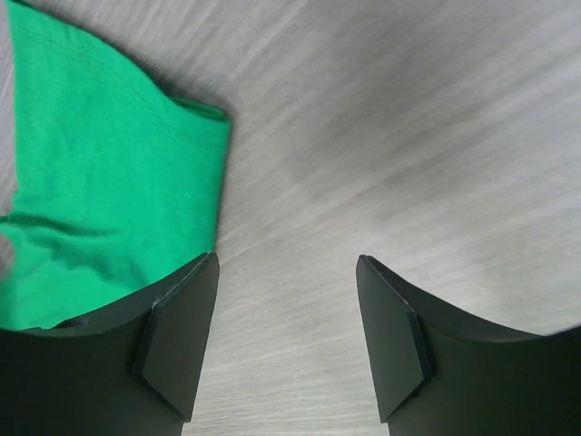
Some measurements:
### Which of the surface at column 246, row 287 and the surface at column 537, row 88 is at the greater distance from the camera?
The surface at column 246, row 287.

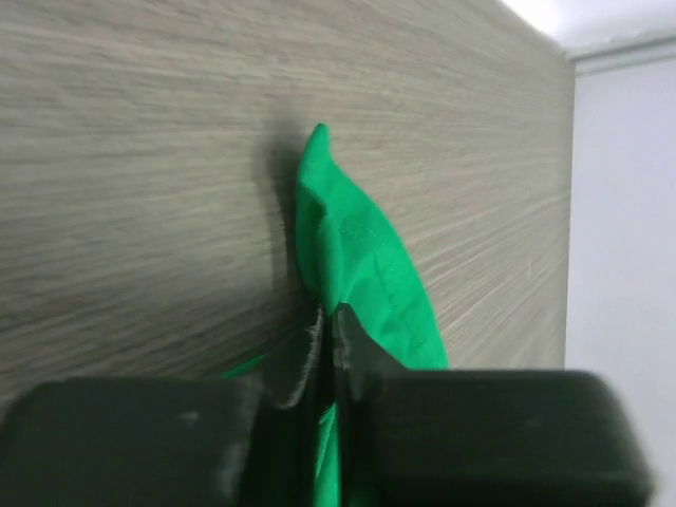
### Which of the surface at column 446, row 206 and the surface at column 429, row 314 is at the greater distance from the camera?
The surface at column 446, row 206.

